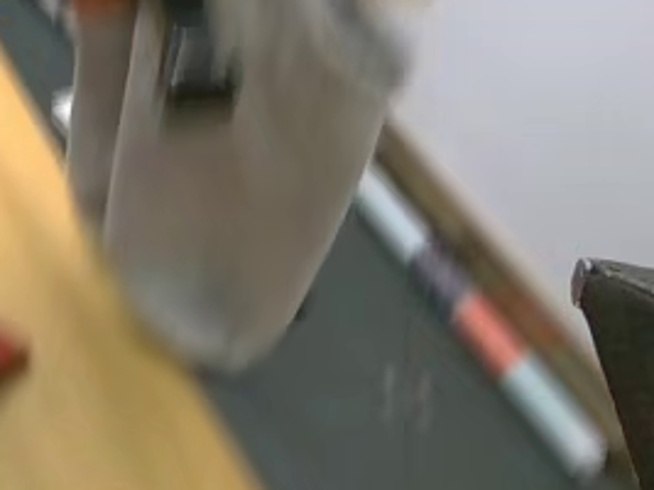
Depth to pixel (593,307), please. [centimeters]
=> The depth is 11.1cm.
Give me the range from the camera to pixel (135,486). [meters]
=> Estimated at 0.323m.
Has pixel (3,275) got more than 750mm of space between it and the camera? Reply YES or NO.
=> NO
